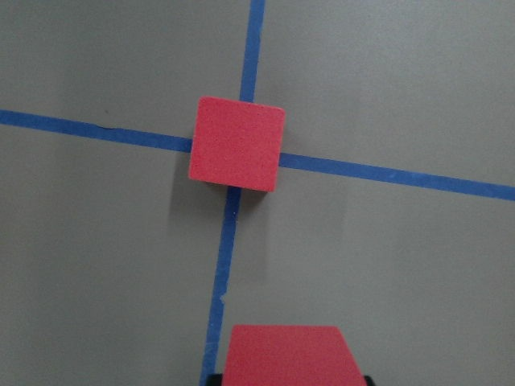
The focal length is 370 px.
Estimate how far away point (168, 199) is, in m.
0.26
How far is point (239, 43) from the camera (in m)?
0.25
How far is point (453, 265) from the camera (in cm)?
25.9
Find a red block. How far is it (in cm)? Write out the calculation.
Position in the image: (238, 134)
Edges: (193, 137), (279, 150)
Apparent size = √((279 - 193)² + (150 - 137)²) = 87 px
Actual size ≈ 4.9 cm
Depth = focal length · actual size / apparent size = 370 · 4.9 / 87 = 20.8 cm
